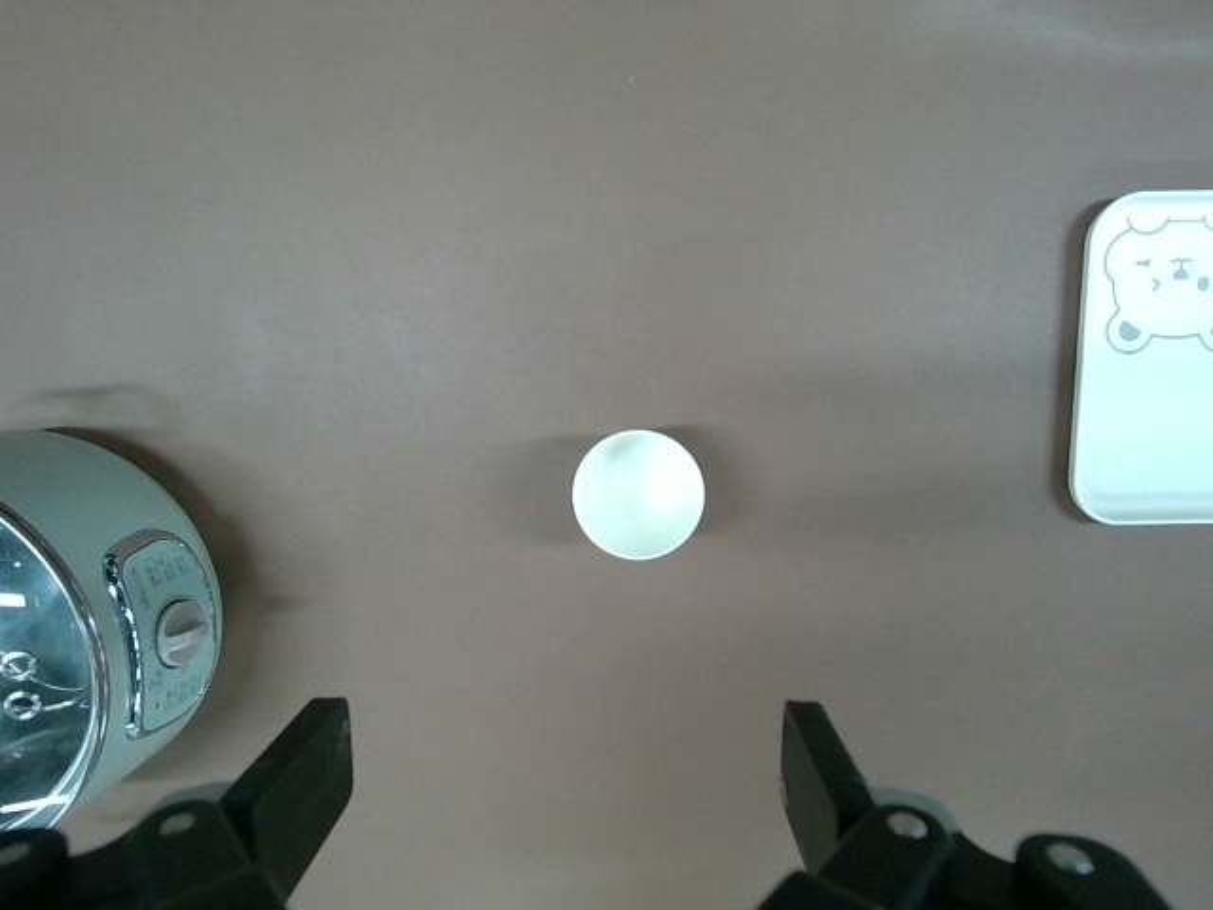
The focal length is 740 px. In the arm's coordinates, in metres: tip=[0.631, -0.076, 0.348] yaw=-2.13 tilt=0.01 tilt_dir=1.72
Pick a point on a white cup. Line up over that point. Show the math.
White cup: at (637, 484)
Where the gripper would land: (600, 524)
Offset right in the image ≈ 0.023 m
Offset up in the image ≈ 0.024 m
Image right, in the arm's axes = (cos(yaw), sin(yaw)) = (cos(-2.13), sin(-2.13)) = (-0.531, -0.848)
Image up, in the arm's axes = (-sin(yaw), cos(yaw)) = (0.848, -0.531)
Move = offset right × image right + offset up × image up = 0.023 × (-0.531, -0.848) + 0.024 × (0.848, -0.531) = (0.008, -0.032) m
New position = tip + move = (0.631, -0.076) + (0.008, -0.032) = (0.639, -0.108) m
Distance to move = √(0.008² + (-0.032)²) = 0.033 m
Lined up already (within 0.02 m)? 0.033 ≥ 0.02, so no
